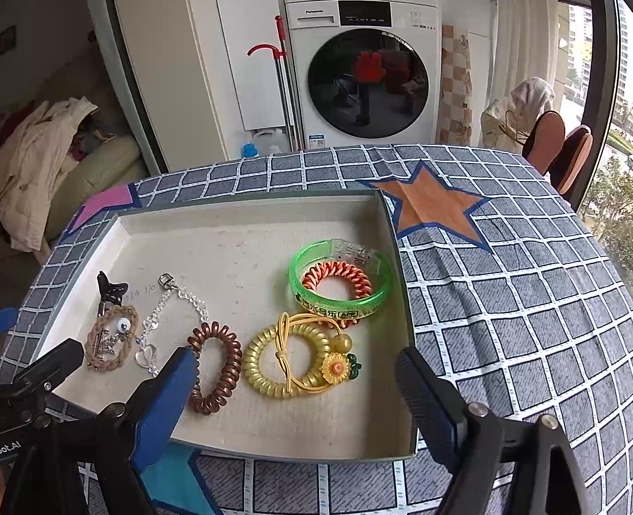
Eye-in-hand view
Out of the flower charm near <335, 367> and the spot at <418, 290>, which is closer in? The flower charm near <335, 367>
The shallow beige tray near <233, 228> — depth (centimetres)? 27.4 cm
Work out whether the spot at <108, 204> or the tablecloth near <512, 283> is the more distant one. The spot at <108, 204>
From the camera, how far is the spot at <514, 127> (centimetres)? 68.5 cm
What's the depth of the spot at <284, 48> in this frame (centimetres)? 76.4 cm
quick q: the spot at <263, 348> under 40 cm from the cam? Yes
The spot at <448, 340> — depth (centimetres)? 17.9 cm
